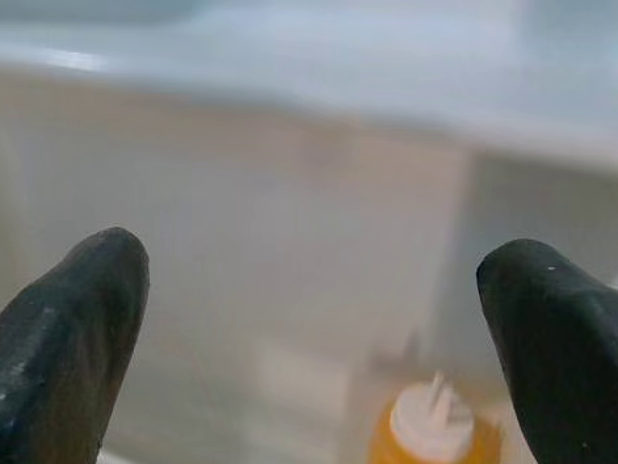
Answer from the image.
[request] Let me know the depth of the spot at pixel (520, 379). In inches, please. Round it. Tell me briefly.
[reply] The spot at pixel (520, 379) has a depth from the camera of 3 inches.
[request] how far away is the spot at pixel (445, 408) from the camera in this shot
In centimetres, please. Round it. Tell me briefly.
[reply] From where the picture was taken, the spot at pixel (445, 408) is about 26 centimetres away.
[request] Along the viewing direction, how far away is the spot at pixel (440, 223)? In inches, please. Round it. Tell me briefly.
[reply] The z-distance from the camera to the spot at pixel (440, 223) is 9 inches.
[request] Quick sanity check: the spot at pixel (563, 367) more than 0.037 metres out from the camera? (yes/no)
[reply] yes
